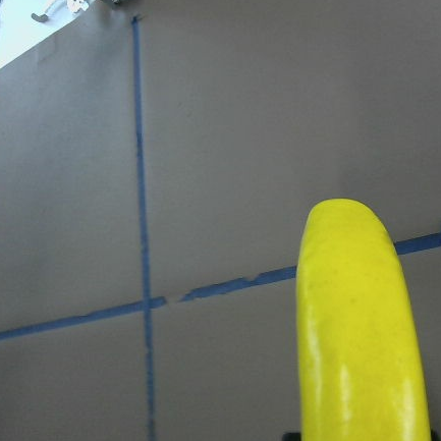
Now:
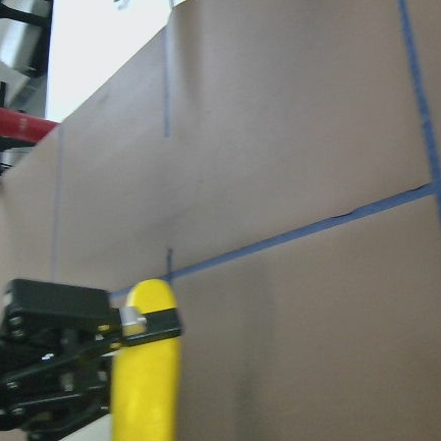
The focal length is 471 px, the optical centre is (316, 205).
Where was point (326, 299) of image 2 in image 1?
[61, 389]
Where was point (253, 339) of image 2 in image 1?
[4, 418]
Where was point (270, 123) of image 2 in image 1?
[39, 218]
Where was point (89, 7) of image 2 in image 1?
out of view
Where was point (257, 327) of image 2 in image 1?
[8, 407]
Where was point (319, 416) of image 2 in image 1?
out of view
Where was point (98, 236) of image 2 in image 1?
out of view
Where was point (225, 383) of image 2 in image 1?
out of view
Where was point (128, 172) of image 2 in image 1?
out of view
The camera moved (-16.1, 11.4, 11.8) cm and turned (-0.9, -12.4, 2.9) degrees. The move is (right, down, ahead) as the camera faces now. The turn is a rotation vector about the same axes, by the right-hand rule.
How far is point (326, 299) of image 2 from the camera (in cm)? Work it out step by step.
In image 1: (61, 389)
Lens distortion: small
With the camera's turn undone = (61, 389) rotated by (0.9, 12.4, -2.9) degrees = (190, 375)
Disparity in x = 190 - 326 = -136 px
Pixels from centre = 190 - 316 = -126 px
Depth = (focal length · move right - pixels from centre · move ahead) / disparity = (471 · (-16.1) - (-126) · 11.8) / (-136) = (-7583.1 - (-1486.8)) / (-136) = -6096.3 / (-136) = 44.8 cm
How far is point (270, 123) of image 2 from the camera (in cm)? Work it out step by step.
In image 1: (39, 218)
Lens distortion: small
With the camera's turn undone = (39, 218) rotated by (0.9, 12.4, -2.9) degrees = (163, 220)
Disparity in x = 163 - 270 = -107 px
Pixels from centre = 163 - 316 = -153 px
Depth = (focal length · move right - pixels from centre · move ahead) / disparity = (471 · (-16.1) - (-153) · 11.8) / (-107) = (-7583.1 - (-1805.4)) / (-107) = -5777.7 / (-107) = 54.0 cm
